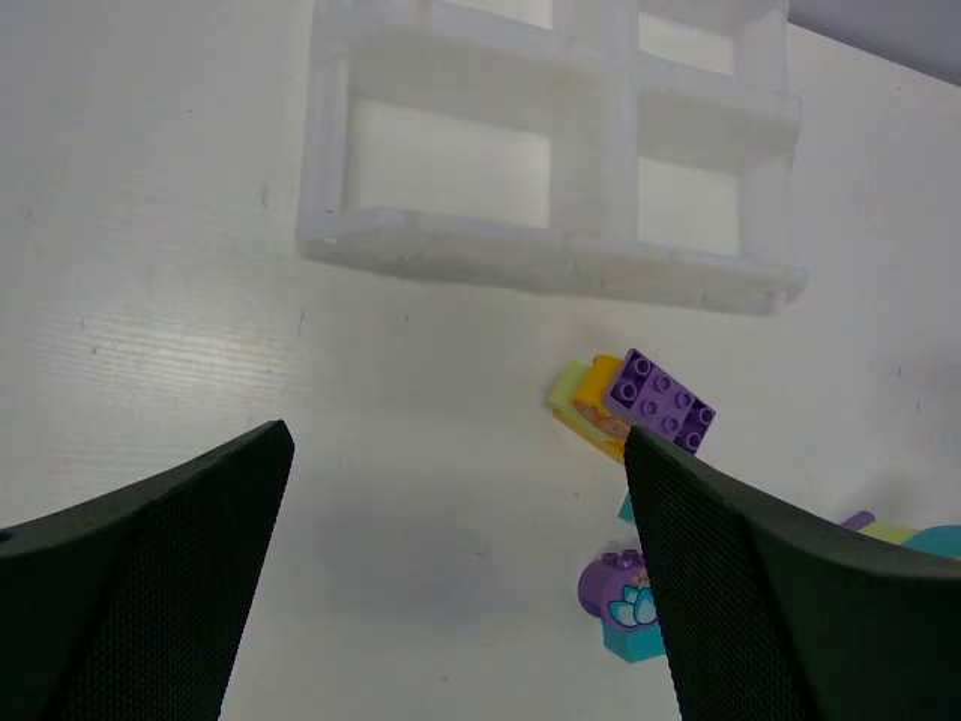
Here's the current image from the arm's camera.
[request] Someone who gets it right says the purple brick seen at 646,397 is on which side of the gripper in the camera view, left or right?
[reply] right
[request] If arms enter from the left and right edges of the photo and the nearer arm always does the grasp, should the left arm take the purple brick seen at 646,397?
[reply] no
[request] Suppose the picture is shown in a mirror. Does the small teal brick seen at 641,645 then appear on the right?
[reply] no
[request] Suppose the wrist-camera picture is spun 180 degrees. Of the purple brick seen at 646,397 or the small teal brick seen at 641,645, which ends up closer to the image's bottom?
[reply] the purple brick
